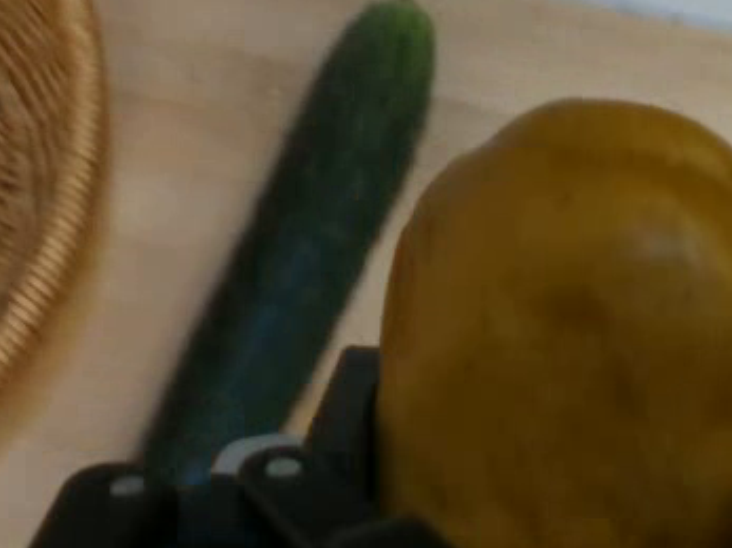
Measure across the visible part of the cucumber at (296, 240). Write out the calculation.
Actual span ≈ 3.6 cm
Opposite edges: (251, 219), (359, 271)
Apparent span = √((359 − 251)² + (271 − 219)²) = 120 px
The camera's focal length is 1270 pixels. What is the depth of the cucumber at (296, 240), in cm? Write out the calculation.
Depth = focal length × actual span / apparent span = 1270 × 3.6 / 120 = 38.1 cm
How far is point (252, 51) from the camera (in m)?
0.45
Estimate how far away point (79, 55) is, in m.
0.36
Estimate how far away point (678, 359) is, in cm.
14.4
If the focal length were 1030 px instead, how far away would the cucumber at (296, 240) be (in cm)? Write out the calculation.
Depth = focal length × actual span / apparent span = 1030 × 3.6 / 120 = 30.9 cm
